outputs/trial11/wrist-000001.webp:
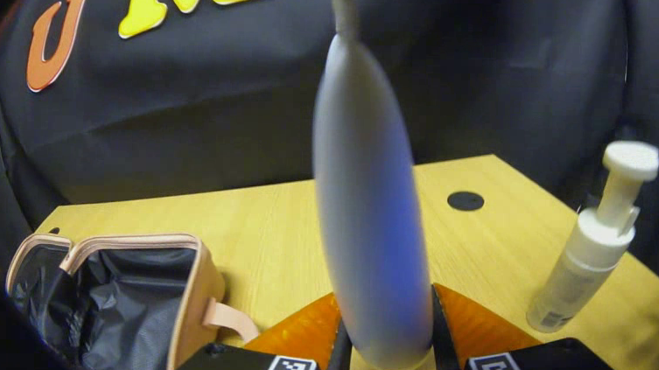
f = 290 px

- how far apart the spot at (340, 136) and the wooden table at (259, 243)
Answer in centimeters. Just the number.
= 28
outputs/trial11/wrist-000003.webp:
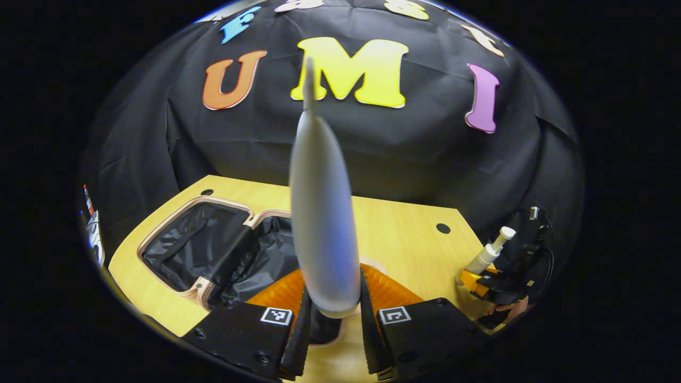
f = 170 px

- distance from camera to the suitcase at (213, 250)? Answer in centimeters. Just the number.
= 24
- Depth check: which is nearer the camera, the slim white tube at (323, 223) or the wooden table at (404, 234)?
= slim white tube
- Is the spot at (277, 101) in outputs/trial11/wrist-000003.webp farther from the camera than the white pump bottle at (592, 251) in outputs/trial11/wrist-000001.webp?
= Yes.
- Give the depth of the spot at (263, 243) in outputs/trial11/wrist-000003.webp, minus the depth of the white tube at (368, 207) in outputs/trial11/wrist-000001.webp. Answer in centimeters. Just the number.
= 24
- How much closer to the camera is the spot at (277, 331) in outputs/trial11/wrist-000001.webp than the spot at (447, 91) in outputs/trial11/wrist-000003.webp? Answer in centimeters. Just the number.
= 23
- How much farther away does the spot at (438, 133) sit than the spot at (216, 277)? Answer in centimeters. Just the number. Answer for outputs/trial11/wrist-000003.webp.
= 23
